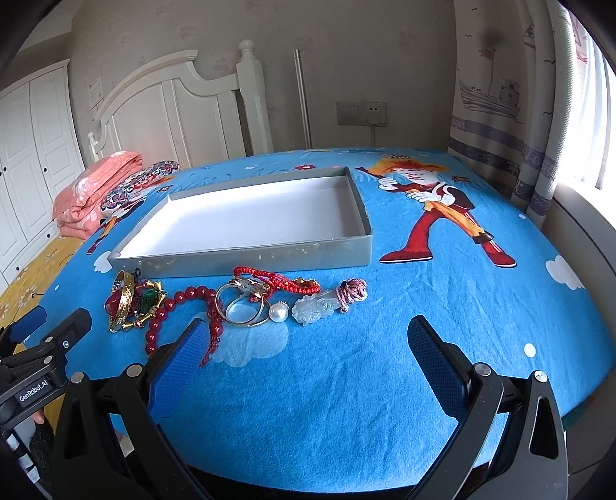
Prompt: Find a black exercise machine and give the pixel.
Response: black exercise machine not found

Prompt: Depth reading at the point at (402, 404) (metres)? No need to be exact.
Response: 0.11

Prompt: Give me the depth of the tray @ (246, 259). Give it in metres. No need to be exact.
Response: 0.20

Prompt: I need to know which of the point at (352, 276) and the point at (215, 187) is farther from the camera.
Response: point at (215, 187)

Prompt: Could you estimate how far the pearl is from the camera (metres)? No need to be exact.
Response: 0.16

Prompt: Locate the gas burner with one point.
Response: not in the image

